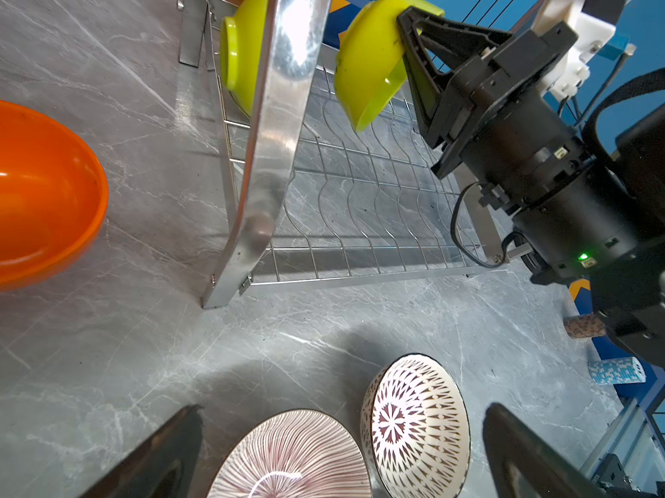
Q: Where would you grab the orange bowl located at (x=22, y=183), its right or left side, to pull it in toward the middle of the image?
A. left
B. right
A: B.
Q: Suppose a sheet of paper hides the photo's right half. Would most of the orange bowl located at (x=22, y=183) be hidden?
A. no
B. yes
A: A.
